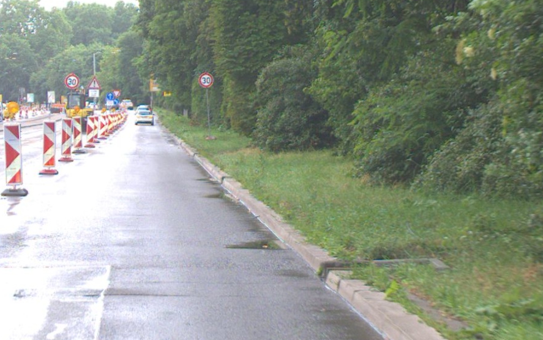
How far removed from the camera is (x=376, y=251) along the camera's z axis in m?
20.4

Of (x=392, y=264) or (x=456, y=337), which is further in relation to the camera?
(x=392, y=264)

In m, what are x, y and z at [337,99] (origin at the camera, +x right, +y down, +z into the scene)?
(1.81, -1.92, 57.75)

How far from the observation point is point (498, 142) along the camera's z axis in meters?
26.9

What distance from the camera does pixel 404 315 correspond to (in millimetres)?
14666

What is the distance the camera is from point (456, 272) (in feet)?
59.6

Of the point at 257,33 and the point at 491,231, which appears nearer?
the point at 491,231

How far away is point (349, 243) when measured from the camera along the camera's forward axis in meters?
20.6

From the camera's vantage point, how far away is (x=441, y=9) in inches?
1461

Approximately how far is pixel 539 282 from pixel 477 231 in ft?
15.3

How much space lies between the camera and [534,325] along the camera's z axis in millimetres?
13256

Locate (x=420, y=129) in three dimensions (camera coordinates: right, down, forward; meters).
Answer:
(2.19, -0.59, 30.99)

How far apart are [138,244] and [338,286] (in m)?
5.31

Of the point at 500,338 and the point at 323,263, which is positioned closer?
the point at 500,338

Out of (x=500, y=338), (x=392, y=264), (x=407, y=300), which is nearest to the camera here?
(x=500, y=338)

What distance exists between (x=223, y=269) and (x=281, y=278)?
1575 mm

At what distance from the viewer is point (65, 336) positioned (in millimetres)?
14050

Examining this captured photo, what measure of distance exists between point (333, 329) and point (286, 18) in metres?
48.3

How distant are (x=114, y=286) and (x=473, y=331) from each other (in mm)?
5097

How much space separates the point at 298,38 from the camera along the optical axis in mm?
62795

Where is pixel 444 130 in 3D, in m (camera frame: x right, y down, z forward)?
(2.56, -0.58, 31.19)

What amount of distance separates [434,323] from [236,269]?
631 cm

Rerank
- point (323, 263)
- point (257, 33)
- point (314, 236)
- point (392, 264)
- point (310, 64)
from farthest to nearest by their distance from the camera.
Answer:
1. point (257, 33)
2. point (310, 64)
3. point (314, 236)
4. point (323, 263)
5. point (392, 264)
